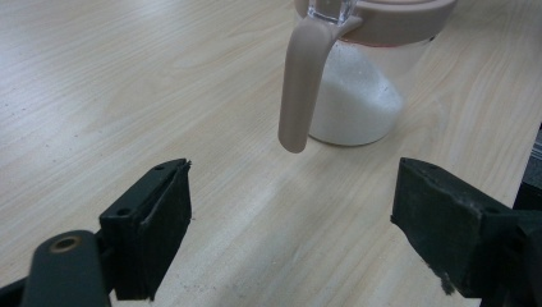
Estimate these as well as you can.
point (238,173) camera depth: 6.9 inches.
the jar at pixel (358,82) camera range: 6.0 inches.
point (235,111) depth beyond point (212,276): 2.9 inches.
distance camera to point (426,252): 3.2 inches.
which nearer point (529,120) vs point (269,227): Point (269,227).
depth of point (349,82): 6.0 inches.
